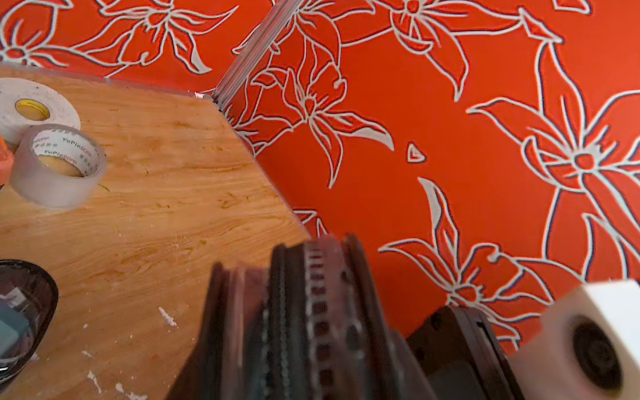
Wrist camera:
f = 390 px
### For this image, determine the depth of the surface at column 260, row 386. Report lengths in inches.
3 inches.

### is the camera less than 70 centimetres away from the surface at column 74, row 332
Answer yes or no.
Yes.

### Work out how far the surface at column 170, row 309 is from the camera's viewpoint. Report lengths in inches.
20 inches.

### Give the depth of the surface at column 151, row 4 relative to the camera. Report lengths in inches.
26 inches.

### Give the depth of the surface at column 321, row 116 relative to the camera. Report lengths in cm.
89 centimetres.

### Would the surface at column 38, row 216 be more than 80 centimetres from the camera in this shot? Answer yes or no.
No.

